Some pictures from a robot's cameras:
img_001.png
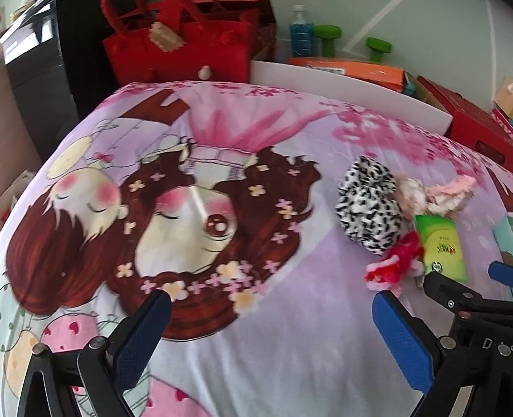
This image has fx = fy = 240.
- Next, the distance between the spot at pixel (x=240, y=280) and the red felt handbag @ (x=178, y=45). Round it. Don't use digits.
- forty centimetres
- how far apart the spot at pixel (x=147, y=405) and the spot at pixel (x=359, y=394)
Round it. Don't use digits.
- thirteen centimetres
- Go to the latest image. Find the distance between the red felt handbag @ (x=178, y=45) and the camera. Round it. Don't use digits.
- thirty-three centimetres
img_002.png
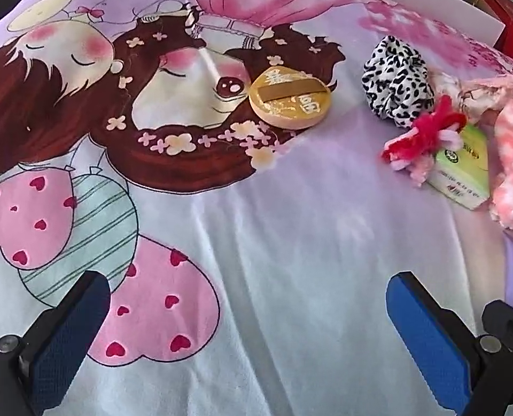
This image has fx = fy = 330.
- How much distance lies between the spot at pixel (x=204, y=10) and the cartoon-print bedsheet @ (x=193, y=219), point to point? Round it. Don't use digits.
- twenty-one centimetres
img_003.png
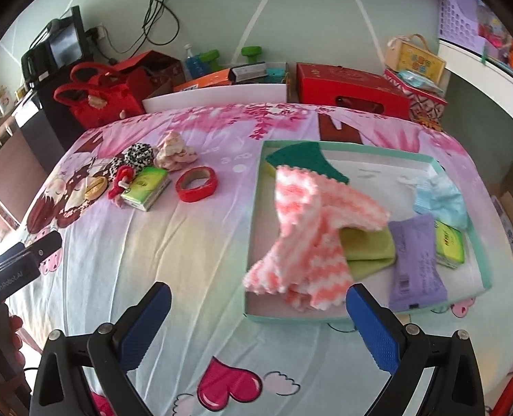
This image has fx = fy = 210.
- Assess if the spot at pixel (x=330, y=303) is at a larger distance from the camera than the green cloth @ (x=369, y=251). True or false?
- false
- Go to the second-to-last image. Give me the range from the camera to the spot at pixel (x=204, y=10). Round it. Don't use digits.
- twenty-six centimetres
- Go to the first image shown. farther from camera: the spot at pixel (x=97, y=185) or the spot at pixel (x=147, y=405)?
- the spot at pixel (x=97, y=185)
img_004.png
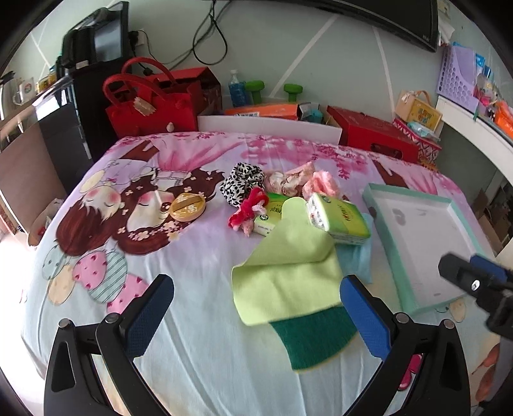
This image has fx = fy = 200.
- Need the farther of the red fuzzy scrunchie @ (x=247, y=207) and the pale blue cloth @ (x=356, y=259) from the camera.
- the red fuzzy scrunchie
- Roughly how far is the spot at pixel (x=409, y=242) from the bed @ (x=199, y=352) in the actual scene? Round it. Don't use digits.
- thirty-four centimetres
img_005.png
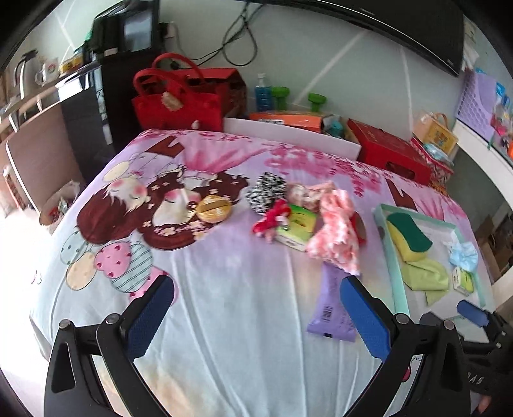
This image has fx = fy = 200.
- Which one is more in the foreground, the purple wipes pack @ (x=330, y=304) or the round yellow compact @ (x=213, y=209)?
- the purple wipes pack
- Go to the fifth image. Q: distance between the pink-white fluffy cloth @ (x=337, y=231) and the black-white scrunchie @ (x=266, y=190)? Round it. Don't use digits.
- eleven centimetres
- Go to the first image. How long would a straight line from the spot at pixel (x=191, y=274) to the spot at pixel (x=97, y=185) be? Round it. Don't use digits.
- thirteen centimetres
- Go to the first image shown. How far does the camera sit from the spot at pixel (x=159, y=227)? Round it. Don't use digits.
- seventeen centimetres
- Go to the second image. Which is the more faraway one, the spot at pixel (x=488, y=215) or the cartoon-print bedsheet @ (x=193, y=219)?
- the spot at pixel (x=488, y=215)
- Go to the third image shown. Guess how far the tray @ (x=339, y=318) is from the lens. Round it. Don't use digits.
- fifteen centimetres
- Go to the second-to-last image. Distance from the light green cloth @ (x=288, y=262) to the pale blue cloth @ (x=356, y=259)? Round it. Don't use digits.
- eight centimetres
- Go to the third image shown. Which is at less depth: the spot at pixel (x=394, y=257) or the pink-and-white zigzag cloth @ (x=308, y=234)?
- the pink-and-white zigzag cloth @ (x=308, y=234)
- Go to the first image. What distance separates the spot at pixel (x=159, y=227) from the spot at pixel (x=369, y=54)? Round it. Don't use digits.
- seventy-one centimetres
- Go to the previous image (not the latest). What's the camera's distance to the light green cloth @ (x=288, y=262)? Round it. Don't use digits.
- seventeen centimetres
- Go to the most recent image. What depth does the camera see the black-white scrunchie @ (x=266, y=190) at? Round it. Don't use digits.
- twenty-seven centimetres
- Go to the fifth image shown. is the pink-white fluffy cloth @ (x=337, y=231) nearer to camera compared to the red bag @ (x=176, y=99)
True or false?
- true
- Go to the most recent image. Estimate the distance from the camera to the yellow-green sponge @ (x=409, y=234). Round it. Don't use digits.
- twenty-seven centimetres
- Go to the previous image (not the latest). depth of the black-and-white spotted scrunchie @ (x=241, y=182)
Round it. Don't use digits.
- twenty-five centimetres
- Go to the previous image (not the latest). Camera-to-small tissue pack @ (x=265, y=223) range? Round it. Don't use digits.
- twenty-four centimetres
